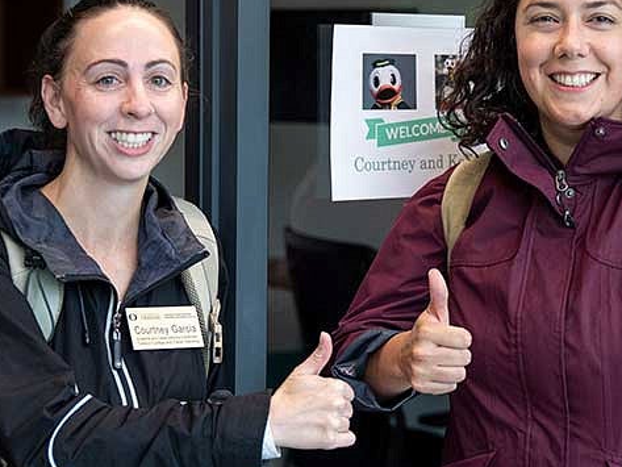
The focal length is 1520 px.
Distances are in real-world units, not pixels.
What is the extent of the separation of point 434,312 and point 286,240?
0.53 meters

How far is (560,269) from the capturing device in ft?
6.42

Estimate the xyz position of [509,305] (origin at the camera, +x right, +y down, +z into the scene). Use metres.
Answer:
(0.26, 0.09, 1.95)

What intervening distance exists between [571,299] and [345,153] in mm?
574

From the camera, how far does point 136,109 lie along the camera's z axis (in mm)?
1847

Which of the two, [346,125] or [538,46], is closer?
[538,46]

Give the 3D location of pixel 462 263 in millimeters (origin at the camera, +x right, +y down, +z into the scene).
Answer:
(205, 41, 2047)

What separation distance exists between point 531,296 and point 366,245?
21.3 inches

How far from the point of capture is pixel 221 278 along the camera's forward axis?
208 centimetres

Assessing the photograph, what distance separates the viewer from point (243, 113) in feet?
7.33

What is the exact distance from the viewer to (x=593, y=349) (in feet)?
6.22

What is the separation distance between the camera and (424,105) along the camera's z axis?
2438mm

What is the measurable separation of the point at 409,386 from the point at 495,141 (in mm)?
343

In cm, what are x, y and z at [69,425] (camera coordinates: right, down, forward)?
(-27, 22, 172)

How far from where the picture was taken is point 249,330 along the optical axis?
225 centimetres

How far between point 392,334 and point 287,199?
0.40 m

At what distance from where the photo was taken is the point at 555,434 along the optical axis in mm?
1913

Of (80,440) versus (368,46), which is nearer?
(80,440)

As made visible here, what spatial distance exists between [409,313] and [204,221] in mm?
306

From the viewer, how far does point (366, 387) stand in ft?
6.58

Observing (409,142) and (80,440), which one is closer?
(80,440)
